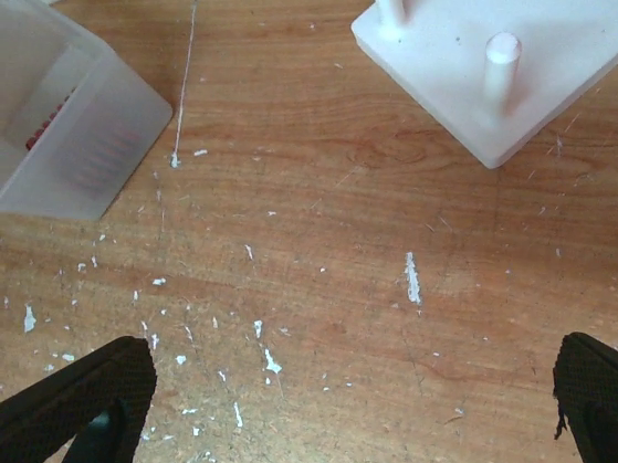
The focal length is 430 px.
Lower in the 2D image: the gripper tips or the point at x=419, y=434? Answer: the point at x=419, y=434
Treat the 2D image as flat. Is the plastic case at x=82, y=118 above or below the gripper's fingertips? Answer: above
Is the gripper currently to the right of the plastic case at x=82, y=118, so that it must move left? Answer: yes
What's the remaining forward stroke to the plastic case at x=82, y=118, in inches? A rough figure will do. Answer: 6 in
